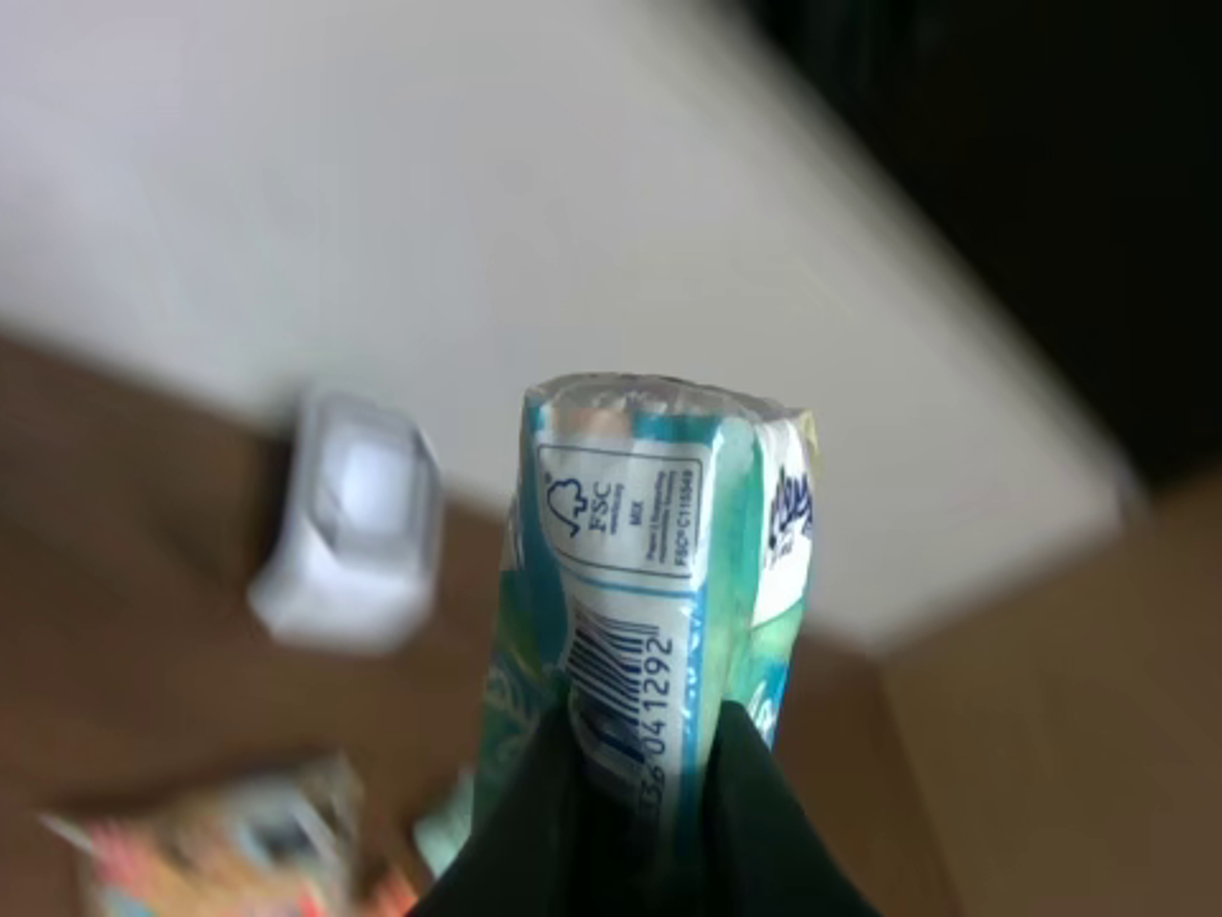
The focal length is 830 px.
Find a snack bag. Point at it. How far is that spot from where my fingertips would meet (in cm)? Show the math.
Where the fingertips would meet: at (617, 752), depth ≈ 9.5 cm
Snack bag: at (658, 546), depth ≈ 7.7 cm
Forward = object depth - fingertip depth = 7.7 - 9.5 = -1.8 cm
Right of the fingertips ≈ 0.4 cm
Down from the fingertips ≈ -2.6 cm
Straight-line distance = sqrt(forward^2 + right^2 + down^2) = sqrt((-1.8)^2 + 0.4^2 + (-2.6)^2) = 3.2 cm
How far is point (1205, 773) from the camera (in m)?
0.80
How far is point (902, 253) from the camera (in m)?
0.55
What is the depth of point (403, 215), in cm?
45.3
